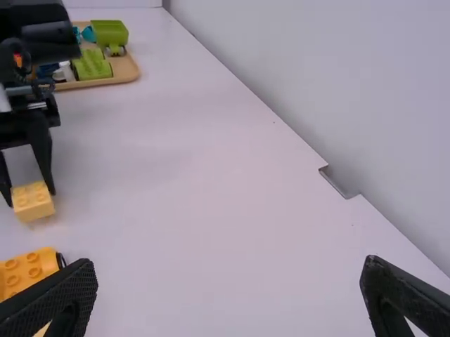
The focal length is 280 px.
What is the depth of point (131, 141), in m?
0.407
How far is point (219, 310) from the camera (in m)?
0.264
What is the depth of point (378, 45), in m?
0.354
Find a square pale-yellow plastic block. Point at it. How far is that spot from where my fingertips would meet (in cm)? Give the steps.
Where the fingertips would meet: pixel (227, 272), depth: about 9.5 cm
Square pale-yellow plastic block: pixel (31, 199), depth: about 27.4 cm
Ahead = object depth - fingertip depth = 27.4 - 9.5 = 17.9 cm
Right of the fingertips: about -19.5 cm
Down from the fingertips: about -0.7 cm
Distance = sqrt(ahead^2 + right^2 + down^2) = sqrt(17.9^2 + (-19.5)^2 + (-0.7)^2) = 26.5 cm
